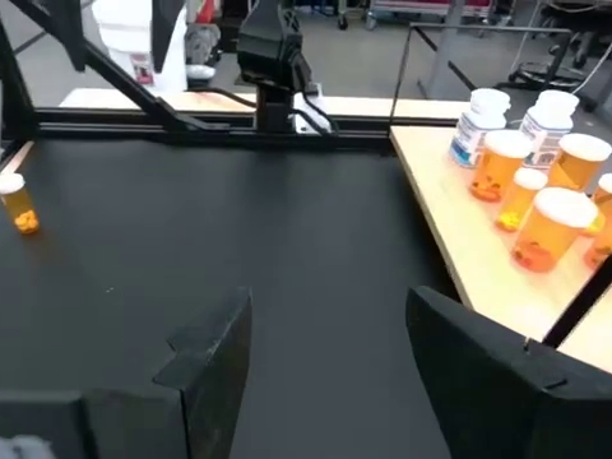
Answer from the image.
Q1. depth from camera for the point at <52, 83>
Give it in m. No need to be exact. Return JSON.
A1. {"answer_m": 2.6}

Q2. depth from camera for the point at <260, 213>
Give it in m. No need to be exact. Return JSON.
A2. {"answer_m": 0.5}

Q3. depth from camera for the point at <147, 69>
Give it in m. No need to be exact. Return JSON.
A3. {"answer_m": 2.1}

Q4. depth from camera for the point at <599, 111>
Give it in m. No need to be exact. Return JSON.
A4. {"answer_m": 2.8}

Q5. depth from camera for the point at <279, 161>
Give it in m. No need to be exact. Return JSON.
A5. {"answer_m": 0.6}

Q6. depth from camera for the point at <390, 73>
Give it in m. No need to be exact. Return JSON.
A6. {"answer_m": 3.1}

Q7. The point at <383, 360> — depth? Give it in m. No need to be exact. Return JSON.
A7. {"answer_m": 0.4}

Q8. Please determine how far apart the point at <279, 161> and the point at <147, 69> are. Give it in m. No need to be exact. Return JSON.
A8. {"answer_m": 1.9}

